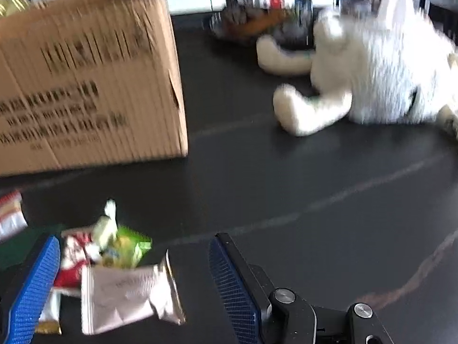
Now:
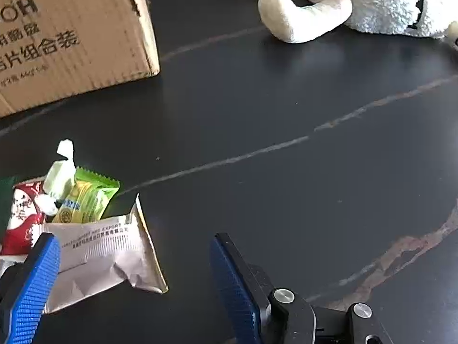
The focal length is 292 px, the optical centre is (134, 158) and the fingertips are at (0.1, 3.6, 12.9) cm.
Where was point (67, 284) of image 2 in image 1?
[110, 312]
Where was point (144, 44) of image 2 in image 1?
[179, 131]
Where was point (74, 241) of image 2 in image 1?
[116, 281]
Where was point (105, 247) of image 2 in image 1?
[141, 287]
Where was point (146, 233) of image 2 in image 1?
[171, 279]
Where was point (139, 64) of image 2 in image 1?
[173, 147]
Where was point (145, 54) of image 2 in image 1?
[179, 139]
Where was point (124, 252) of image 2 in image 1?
[155, 292]
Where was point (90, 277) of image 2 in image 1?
[129, 308]
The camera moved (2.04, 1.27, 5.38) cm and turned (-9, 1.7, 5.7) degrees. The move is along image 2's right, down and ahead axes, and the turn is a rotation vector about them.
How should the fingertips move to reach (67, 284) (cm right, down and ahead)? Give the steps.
Match in image 1: (110, 312)
Lens distortion: too large to triangulate
Depth by eye ≈ 12.9 cm
Right of the camera ≈ -3.2 cm
Down from the camera ≈ 6.1 cm
From the fingertips = (right, down, depth) - fingertips = (-3.2, 6.1, 12.9) - (0.1, 3.6, 12.9) = (-3.3, 2.5, 0.0) cm
Between the fingers? no
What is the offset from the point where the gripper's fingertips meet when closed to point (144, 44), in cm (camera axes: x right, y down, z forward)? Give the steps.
Match in image 1: (179, 131)
Lens distortion: too large to triangulate
Depth by eye ≈ 19.3 cm
Right of the camera ≈ 0.7 cm
Down from the camera ≈ -8.0 cm
From the fingertips = (right, down, depth) - fingertips = (0.7, -8.0, 19.3) - (0.1, 3.6, 12.9) = (0.6, -11.6, 6.4) cm
Between the fingers? no
